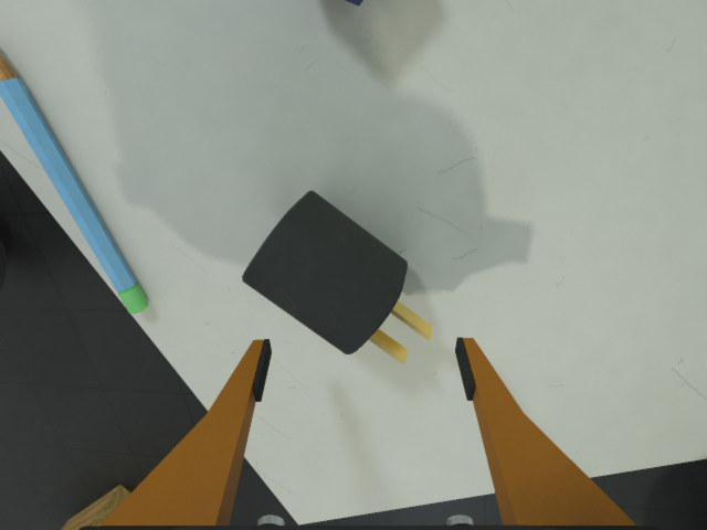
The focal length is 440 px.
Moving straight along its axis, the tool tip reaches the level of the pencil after 0.049 meters.
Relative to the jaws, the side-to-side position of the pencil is 0.109 meters left.
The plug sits 0.030 meters from the gripper's fingertips.
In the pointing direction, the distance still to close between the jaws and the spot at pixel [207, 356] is 0.036 meters.
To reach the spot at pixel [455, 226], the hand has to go right.
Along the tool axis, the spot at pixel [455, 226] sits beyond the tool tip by 0.027 meters.
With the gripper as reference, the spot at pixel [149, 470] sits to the left.
